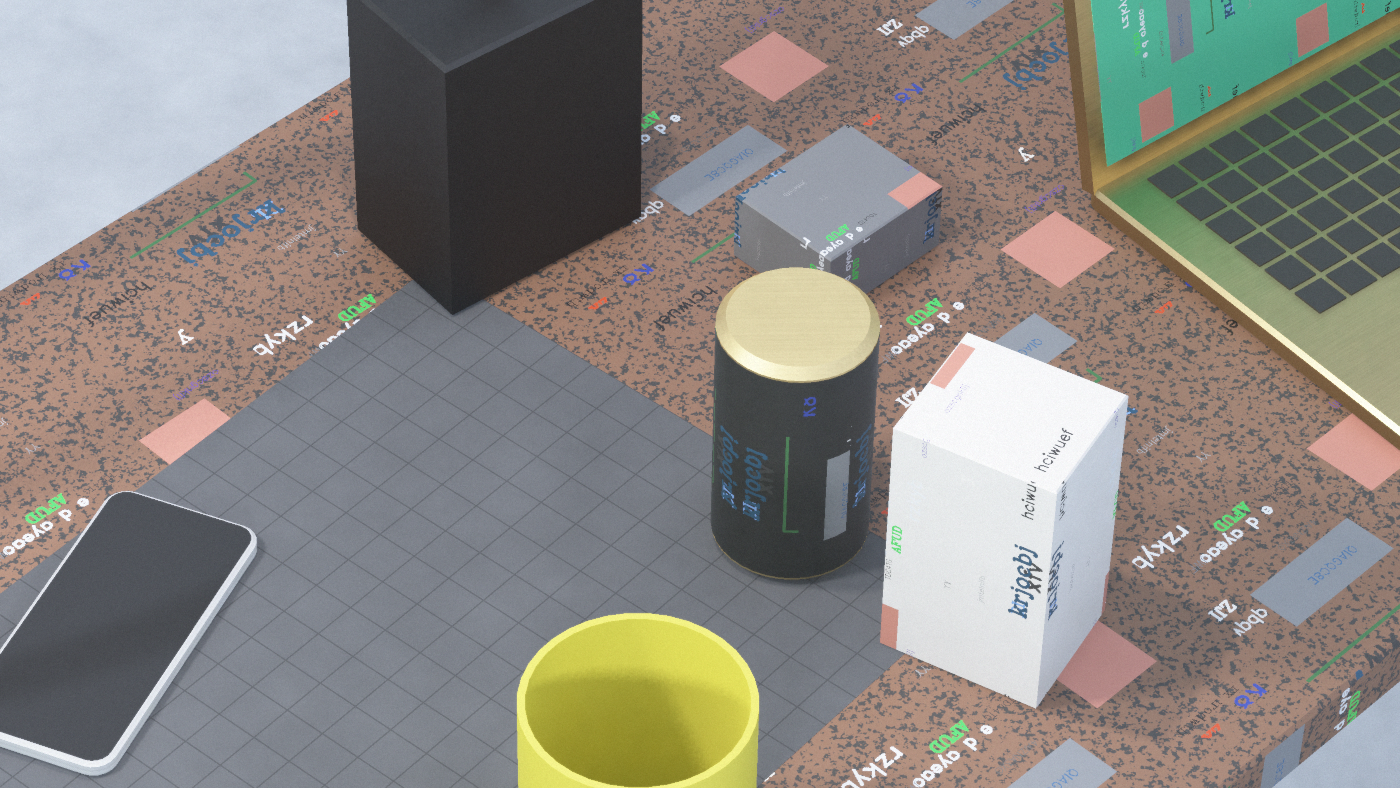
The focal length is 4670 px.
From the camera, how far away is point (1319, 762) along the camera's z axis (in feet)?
8.766

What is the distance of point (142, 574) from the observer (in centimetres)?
191.6

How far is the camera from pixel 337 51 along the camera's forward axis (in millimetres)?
3110

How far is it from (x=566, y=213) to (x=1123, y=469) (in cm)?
27.2

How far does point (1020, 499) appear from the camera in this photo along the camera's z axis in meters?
1.807

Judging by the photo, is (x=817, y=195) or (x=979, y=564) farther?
(x=817, y=195)

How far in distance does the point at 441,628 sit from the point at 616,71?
0.879 ft

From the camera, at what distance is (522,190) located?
202.1 cm

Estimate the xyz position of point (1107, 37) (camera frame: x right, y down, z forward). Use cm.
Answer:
(17.9, -15.7, 205.7)

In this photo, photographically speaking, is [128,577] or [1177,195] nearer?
[128,577]

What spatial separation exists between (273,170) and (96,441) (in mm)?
186

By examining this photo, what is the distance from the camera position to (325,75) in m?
3.092

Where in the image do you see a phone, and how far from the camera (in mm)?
[115, 629], 1894 mm

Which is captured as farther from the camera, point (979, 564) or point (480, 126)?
point (480, 126)

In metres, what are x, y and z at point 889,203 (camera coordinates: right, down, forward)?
(0.083, -0.083, 2.045)

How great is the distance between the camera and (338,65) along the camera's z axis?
3.100 meters

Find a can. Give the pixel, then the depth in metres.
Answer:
(793, 422), 1.862 metres

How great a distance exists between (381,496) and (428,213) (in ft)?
0.436

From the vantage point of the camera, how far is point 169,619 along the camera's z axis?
1898 mm
